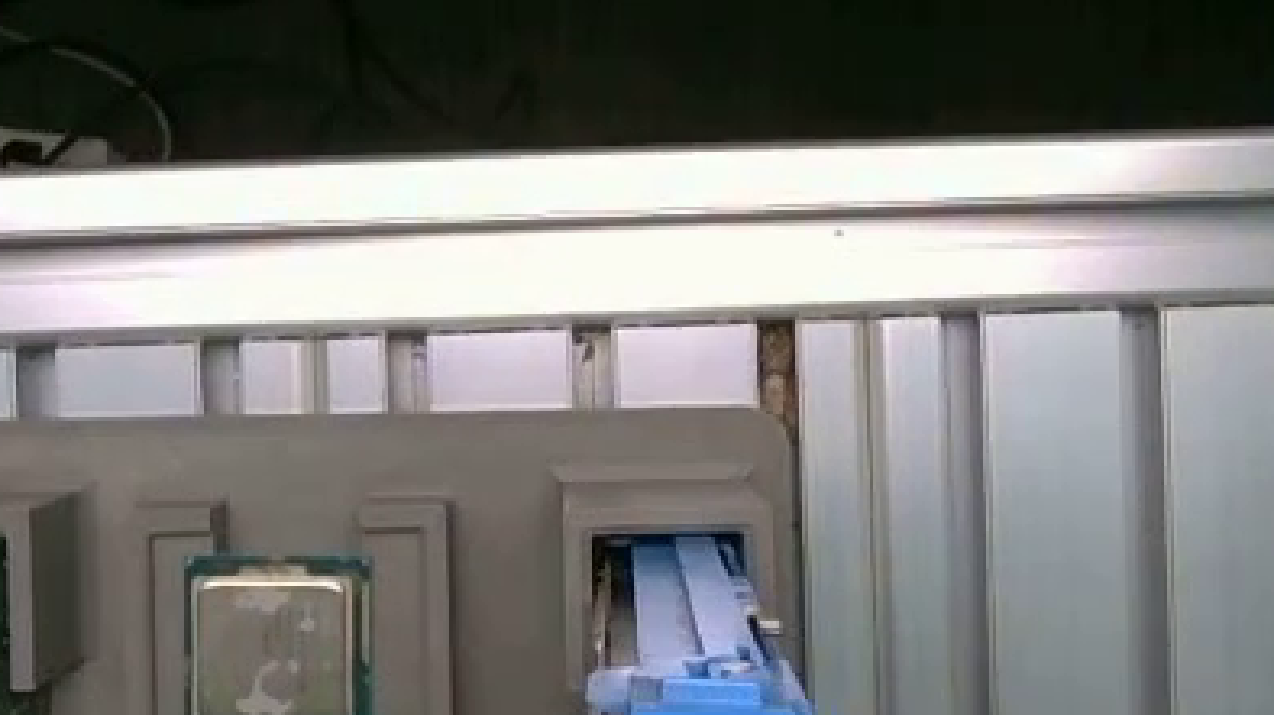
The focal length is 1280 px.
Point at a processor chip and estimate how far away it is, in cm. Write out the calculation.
Location: (276, 626)
Edges: (189, 650), (367, 650)
Span in the image = 367 - 189 = 178 px
Actual span ≈ 3.5 cm
Distance = focal length * actual span / span in the image = 1280 * 3.5 / 178 = 25.2 cm
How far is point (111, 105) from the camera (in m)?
1.100
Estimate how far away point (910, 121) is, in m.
1.107
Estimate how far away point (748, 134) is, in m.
1.105
